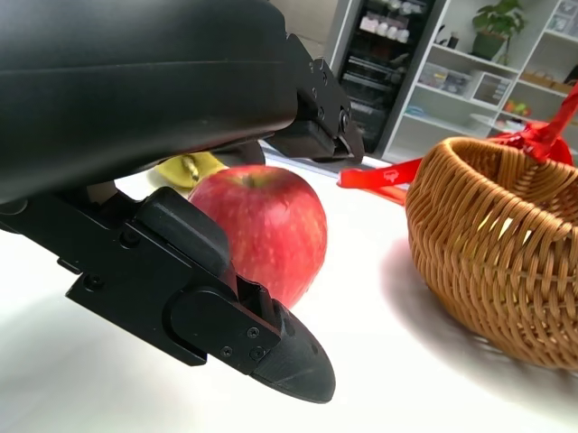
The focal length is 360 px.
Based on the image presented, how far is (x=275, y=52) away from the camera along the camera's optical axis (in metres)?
0.085

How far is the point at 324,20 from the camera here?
7.729 ft

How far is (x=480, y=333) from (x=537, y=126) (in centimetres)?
17.2

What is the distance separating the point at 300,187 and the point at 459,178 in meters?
0.090

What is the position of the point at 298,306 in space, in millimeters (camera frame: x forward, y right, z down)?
(207, 3, 52)

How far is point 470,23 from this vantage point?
313.6cm

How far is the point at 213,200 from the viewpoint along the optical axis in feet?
0.496

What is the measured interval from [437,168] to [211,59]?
0.583ft

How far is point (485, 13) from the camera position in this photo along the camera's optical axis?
10.116ft

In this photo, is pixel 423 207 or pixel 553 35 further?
pixel 553 35

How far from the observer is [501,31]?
10.198 feet

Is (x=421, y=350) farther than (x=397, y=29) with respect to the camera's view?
No

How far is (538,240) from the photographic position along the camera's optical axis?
0.523ft

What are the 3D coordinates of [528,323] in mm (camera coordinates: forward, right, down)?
(178, 118, 54)

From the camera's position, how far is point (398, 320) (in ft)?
0.716

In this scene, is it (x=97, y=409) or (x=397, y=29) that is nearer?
(x=97, y=409)

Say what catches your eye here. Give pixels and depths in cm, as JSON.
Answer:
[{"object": "apple", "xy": [260, 227], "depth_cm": 14.3}]

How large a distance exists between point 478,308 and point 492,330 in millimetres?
17
